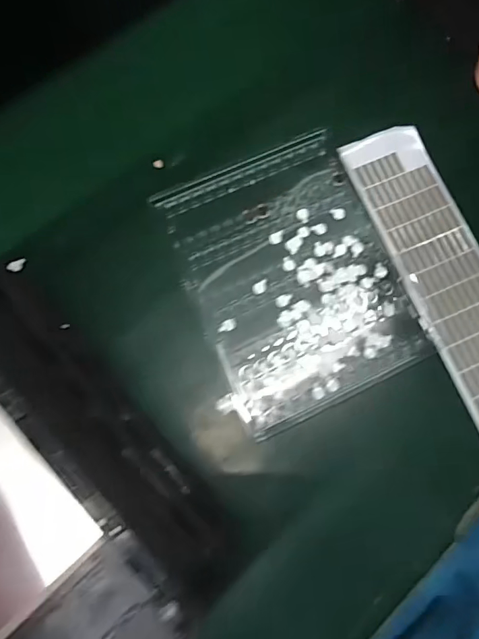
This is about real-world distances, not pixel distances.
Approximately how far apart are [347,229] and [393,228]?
0.039 m

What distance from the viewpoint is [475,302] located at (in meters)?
0.366

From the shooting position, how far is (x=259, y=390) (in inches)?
14.18

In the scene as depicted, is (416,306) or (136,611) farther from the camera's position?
(416,306)

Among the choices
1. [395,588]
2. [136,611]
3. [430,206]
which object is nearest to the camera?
[136,611]

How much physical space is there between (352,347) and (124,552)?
0.757ft

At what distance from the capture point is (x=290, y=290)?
0.376 m

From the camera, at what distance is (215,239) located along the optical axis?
39.0 centimetres

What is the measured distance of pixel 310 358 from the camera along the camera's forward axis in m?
0.367

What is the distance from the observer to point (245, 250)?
38.5cm

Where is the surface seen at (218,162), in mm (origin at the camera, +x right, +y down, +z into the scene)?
(-17, -139, 412)

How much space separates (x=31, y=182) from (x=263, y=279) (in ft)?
0.768

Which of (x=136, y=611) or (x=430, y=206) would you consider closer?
(x=136, y=611)

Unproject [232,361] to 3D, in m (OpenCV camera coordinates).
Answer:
(-0.004, 0.031, 0.365)

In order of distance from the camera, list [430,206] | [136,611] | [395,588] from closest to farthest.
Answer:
[136,611] → [395,588] → [430,206]

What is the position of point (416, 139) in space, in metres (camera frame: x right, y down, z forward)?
(0.156, -0.159, 0.394)

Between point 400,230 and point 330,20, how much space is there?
211 millimetres

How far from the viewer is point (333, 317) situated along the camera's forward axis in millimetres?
371

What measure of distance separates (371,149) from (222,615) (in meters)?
0.382

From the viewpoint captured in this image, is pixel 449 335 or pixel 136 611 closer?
pixel 136 611

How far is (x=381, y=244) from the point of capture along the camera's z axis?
37.7 centimetres

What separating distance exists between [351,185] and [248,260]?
11.1cm

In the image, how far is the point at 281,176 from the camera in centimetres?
39.8
